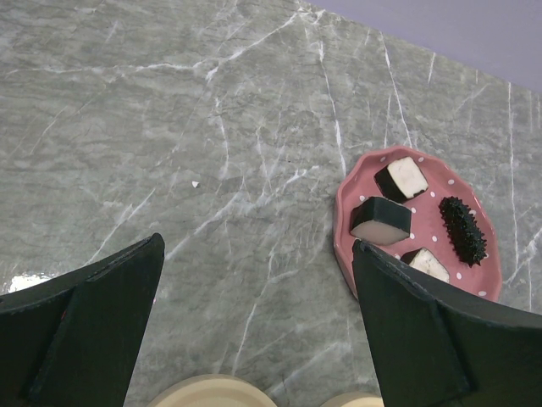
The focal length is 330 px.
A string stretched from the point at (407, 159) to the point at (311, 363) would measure 21.3 cm.
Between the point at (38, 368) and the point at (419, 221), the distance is 33.7 cm.
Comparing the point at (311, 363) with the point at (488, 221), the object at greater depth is the point at (488, 221).
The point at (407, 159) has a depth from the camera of 33.1 cm.
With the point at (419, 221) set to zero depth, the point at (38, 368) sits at -26.7 cm.
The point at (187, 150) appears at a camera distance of 28.8 cm.
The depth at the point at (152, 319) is 23.5 cm.
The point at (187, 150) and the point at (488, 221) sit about 31.9 cm from each other.
